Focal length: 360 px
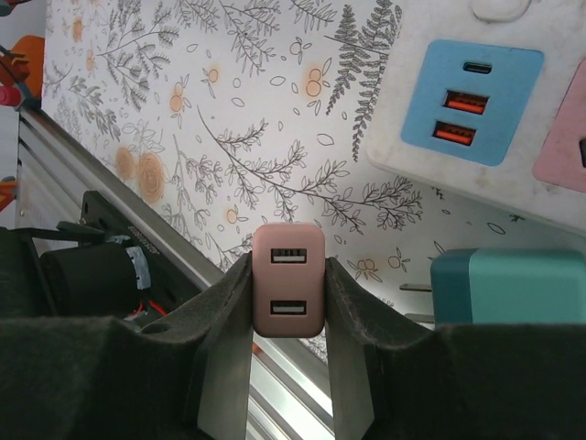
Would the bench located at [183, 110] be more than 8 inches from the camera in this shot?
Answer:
yes
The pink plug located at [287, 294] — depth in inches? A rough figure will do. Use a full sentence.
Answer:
The depth of the pink plug located at [287, 294] is 5 inches.
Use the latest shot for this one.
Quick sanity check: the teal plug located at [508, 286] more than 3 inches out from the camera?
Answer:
yes
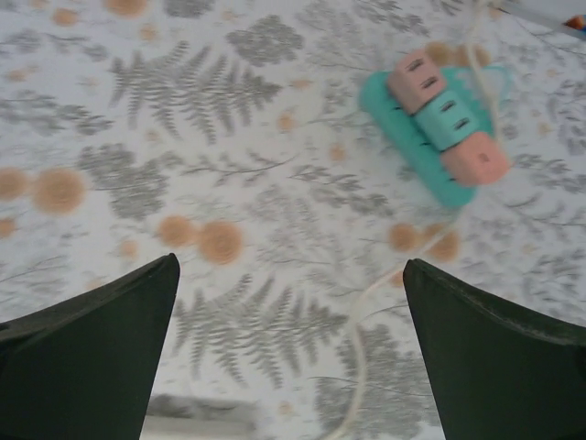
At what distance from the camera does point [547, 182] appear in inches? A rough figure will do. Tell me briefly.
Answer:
The distance from the camera to point [547, 182] is 15 inches.
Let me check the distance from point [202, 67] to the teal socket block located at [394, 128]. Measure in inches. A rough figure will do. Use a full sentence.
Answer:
The actual distance between point [202, 67] and the teal socket block located at [394, 128] is close to 8 inches.
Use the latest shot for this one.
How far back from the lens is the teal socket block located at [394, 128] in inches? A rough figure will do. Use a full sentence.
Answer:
From the lens, the teal socket block located at [394, 128] is about 14 inches away.
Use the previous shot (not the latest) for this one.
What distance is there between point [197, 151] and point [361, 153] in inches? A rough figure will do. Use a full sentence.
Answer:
The real-world distance between point [197, 151] and point [361, 153] is approximately 5 inches.
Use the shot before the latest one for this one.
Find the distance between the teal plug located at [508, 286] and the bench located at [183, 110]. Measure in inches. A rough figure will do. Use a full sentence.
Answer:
The straight-line distance between the teal plug located at [508, 286] and the bench located at [183, 110] is 9 inches.
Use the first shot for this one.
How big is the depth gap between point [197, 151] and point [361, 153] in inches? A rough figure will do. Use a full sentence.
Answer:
Taking point [361, 153] as the reference, point [197, 151] is farther away by 3 inches.
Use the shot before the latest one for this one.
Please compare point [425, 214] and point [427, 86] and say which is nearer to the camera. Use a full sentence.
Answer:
Of point [425, 214] and point [427, 86], nearest the camera position is point [427, 86].
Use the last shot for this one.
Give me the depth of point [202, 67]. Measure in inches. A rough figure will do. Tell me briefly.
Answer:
The depth at point [202, 67] is 14 inches.
